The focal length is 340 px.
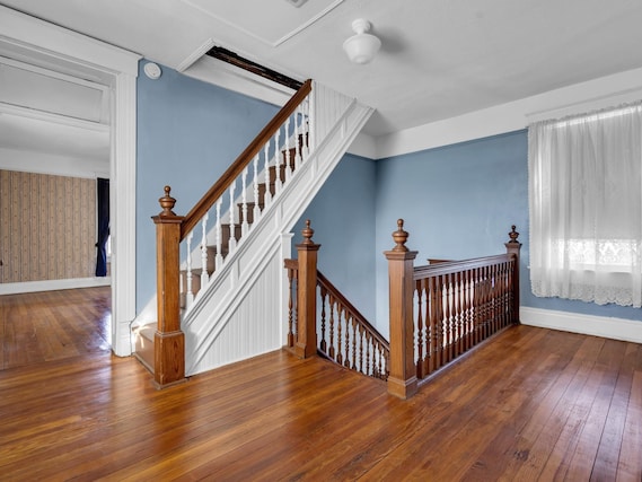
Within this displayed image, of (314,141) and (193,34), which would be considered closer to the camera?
(193,34)

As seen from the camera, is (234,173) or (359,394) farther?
(234,173)

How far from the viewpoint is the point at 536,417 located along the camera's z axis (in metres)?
1.84

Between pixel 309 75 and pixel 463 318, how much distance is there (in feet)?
8.71

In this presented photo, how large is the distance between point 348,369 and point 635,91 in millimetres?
3594

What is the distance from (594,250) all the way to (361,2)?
3054mm

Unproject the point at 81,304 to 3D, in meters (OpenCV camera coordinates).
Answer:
(-3.56, 0.94, 5.24)

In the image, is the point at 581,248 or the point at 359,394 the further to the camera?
the point at 581,248

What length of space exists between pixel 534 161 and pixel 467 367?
2.42 meters

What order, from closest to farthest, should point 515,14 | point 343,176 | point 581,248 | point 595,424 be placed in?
point 595,424, point 515,14, point 581,248, point 343,176

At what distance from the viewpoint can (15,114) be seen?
3.65m

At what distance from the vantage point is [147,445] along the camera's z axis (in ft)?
5.42

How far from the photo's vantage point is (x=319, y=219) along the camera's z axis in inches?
182

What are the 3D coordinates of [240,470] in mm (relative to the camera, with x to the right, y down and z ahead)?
(-338, 973, 1467)

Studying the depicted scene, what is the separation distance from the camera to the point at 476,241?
425cm

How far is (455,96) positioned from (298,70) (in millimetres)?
1766

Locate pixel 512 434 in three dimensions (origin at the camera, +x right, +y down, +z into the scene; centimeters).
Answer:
(97, 97, 169)

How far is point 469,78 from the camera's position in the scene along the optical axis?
3299 millimetres

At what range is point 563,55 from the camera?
9.34ft

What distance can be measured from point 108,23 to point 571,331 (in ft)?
16.0

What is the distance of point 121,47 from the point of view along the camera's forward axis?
2.85 m

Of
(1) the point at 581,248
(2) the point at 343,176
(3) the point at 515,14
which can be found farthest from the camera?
(2) the point at 343,176

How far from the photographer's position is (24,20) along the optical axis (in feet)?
8.11
